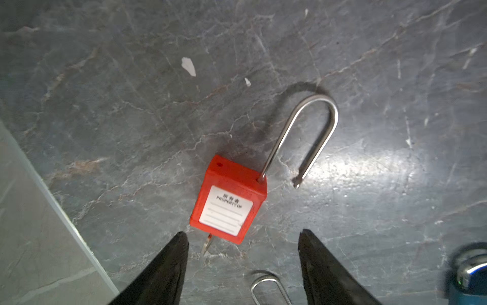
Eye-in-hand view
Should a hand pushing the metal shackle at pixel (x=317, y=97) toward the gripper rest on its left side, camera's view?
no
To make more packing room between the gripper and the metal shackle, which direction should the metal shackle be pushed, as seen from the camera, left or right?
right
